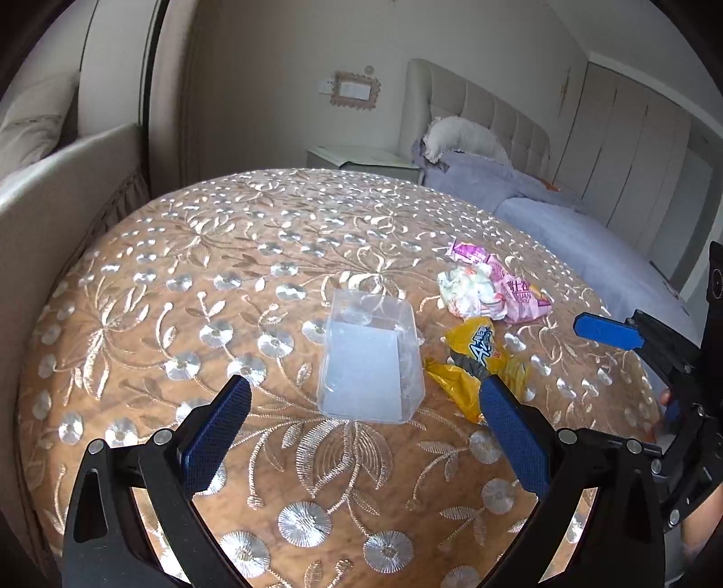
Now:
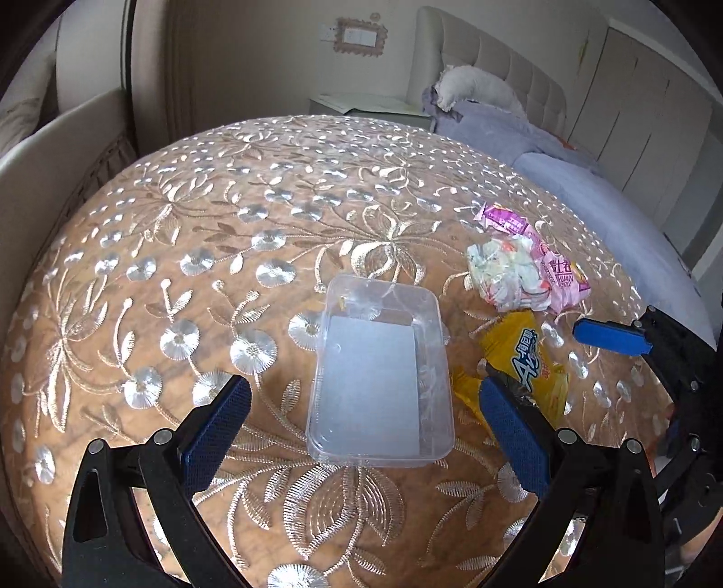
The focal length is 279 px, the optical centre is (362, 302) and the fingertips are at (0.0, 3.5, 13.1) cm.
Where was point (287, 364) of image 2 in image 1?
[301, 353]
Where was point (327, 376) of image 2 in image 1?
[332, 361]
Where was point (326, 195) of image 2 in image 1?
[328, 238]
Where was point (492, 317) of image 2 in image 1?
[458, 324]
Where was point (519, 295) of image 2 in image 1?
[478, 306]
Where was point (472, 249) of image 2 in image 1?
[442, 275]
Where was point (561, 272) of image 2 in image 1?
[518, 290]
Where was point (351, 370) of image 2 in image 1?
[350, 358]
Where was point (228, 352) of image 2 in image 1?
[256, 343]
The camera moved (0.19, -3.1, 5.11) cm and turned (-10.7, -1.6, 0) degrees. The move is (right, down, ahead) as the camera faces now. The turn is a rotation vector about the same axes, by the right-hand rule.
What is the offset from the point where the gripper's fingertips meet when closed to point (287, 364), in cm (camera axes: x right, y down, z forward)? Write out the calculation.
Match in image 1: (301, 353)
Lens distortion: small
Without the rotation = (301, 353) rotated by (10.7, 1.6, 0) degrees = (310, 300)
Shift in y = 300 − 364 = -64 px
Pixels from centre = 300 − 302 = -2 px
Depth = (focal length × move down − pixels from centre × move ahead) / shift = (279 × (-3.1) − (-2) × 5.11) / (-64) = (-864.9 − (-10.22)) / (-64) = -854.68 / (-64) = 13.4 cm
Right of the camera ≈ -3.8 cm
Down from the camera ≈ 3.1 cm
Offset = (right, down, depth) − fingertips = (-3.8, 3.1, 13.4) − (0.0, 3.5, 13.1) = (-3.8, -0.4, 0.3) cm
Between the fingers? maybe
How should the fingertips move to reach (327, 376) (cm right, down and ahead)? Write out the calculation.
Match in image 1: (332, 361)
Lens distortion: small
Without the rotation = (332, 361) rotated by (10.7, 1.6, 0) degrees = (340, 308)
Shift in y = 308 − 376 = -68 px
Pixels from centre = 308 − 302 = 6 px
Depth = (focal length × move down − pixels from centre × move ahead) / shift = (279 × (-3.1) − 6 × 5.11) / (-68) = (-864.9 − 30.66) / (-68) = -895.56 / (-68) = 13.2 cm
Right of the camera = (x − centre x) × depth / focal length = (327 − 362) × 13.2 / 279 = -1.7 cm
Down from the camera = (y − centre y) × depth / focal length = (376 − 302) × 13.2 / 279 = 3.5 cm
Offset = (right, down, depth) − fingertips = (-1.7, 3.5, 13.2) − (0.0, 3.5, 13.1) = (-1.7, 0.0, 0.1) cm
Between the fingers? yes
